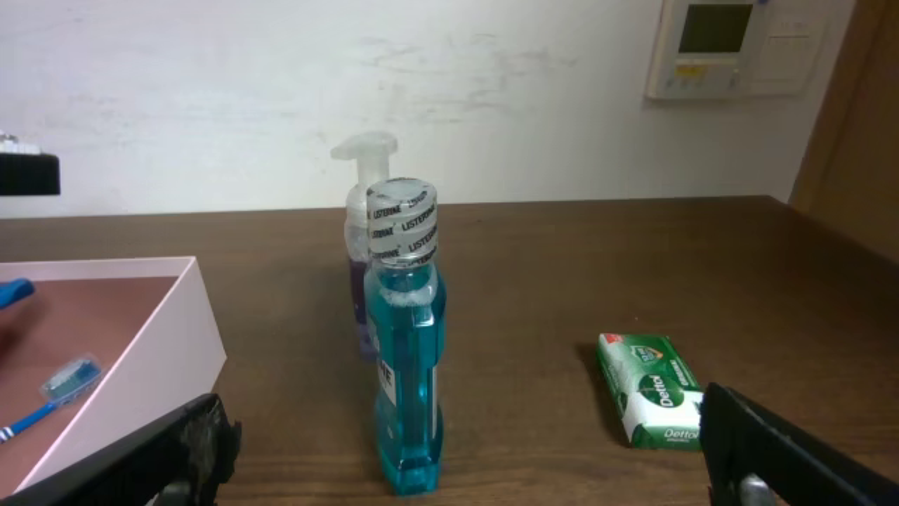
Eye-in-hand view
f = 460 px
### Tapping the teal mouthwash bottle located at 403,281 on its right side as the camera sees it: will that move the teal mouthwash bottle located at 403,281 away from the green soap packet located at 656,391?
yes

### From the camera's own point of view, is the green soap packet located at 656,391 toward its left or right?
right

